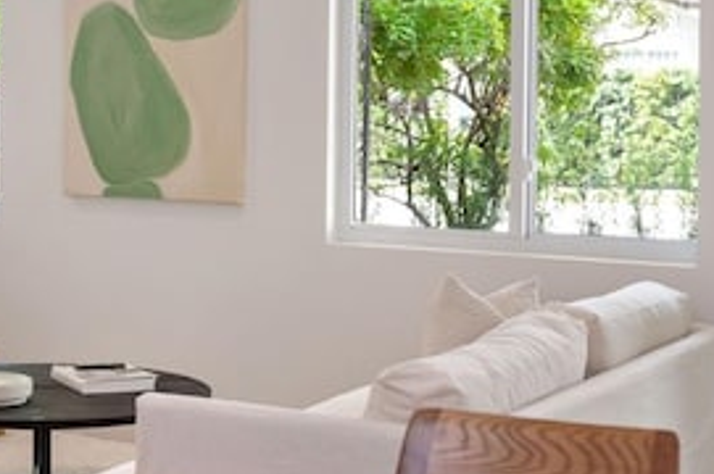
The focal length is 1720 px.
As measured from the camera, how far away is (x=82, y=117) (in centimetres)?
672

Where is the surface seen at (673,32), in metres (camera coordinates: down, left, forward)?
(-0.69, -1.06, 5.85)

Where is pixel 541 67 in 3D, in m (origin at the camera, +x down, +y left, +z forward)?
(-0.60, -0.65, 6.11)

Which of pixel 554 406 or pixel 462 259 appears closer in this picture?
pixel 554 406

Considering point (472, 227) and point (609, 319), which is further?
point (472, 227)

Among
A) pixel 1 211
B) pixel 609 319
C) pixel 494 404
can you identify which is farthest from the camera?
pixel 1 211

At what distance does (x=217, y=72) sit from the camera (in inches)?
252

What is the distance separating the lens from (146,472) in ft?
13.0

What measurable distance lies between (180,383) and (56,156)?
5.47 feet

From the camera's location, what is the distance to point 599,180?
6.02m

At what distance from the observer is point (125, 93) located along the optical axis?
6.62 m

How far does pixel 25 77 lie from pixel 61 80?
198 mm

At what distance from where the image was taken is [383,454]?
12.0 ft

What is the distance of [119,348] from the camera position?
6707 millimetres

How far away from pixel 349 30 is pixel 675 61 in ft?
3.97

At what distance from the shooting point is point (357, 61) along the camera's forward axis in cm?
634

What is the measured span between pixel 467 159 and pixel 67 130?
165 cm

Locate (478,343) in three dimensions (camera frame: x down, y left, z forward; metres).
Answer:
(0.26, -0.29, 4.19)

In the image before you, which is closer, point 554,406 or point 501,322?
point 554,406

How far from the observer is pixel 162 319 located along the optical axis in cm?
662

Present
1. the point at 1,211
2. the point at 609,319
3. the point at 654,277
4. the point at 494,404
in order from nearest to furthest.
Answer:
the point at 494,404 → the point at 609,319 → the point at 654,277 → the point at 1,211

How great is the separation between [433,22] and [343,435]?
283cm

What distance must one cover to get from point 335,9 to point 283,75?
1.02ft
